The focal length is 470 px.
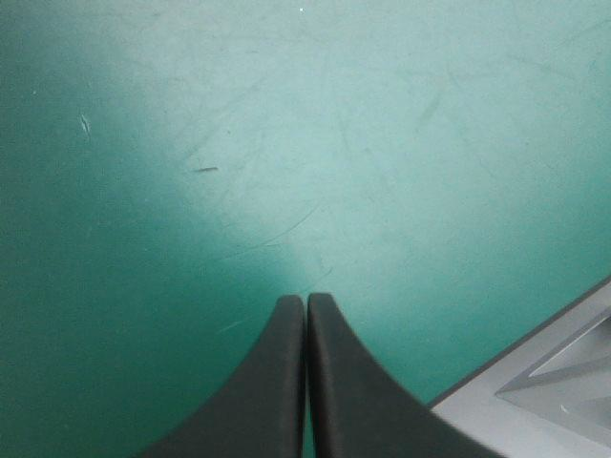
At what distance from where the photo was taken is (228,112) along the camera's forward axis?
7.52 inches

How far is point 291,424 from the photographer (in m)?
0.07

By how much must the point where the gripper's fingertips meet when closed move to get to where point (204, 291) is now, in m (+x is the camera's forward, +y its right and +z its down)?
(0.062, -0.039, 0.002)

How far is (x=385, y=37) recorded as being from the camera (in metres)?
0.20

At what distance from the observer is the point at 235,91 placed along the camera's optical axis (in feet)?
0.63

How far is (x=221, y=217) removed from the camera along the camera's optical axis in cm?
18.6

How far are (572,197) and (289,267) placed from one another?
123 mm

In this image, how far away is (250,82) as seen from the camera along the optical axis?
193 mm

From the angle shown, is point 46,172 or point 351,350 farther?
point 46,172

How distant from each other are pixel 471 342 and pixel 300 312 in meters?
0.11

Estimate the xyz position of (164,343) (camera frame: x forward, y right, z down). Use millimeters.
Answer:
(179, -52, 52)

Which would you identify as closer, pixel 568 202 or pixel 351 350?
pixel 351 350

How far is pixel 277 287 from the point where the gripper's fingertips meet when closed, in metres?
0.07

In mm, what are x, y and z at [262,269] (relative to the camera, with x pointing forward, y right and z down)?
(185, -16, 25)

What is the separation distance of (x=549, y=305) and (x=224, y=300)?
0.13m

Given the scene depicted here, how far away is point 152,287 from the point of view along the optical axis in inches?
7.11

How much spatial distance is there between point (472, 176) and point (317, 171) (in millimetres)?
65

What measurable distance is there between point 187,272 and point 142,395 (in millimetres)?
47

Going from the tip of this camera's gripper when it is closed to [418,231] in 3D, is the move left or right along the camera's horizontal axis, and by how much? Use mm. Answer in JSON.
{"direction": "right", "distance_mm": 46}

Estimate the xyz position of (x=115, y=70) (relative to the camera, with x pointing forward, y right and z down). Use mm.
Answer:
(188, -74, -54)

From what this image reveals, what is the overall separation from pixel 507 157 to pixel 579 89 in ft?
0.15

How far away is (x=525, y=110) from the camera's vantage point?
0.20 metres

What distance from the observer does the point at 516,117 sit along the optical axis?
20.3 cm

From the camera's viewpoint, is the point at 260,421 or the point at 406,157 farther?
the point at 406,157

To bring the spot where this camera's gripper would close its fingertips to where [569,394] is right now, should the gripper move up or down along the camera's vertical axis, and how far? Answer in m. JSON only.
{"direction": "down", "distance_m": 0.042}
